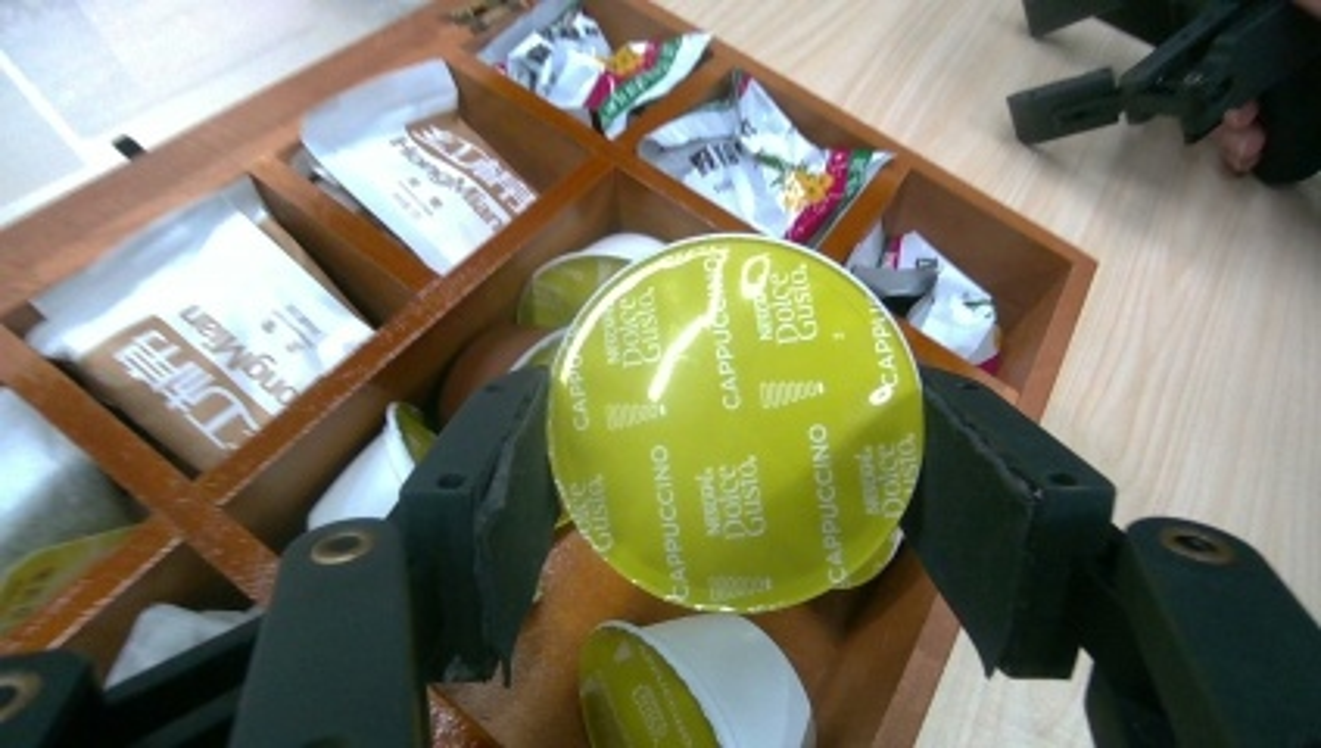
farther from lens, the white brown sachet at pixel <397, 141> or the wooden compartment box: white brown sachet
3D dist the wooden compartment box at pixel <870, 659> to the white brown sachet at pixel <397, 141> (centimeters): 17.5
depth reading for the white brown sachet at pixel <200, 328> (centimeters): 15.0
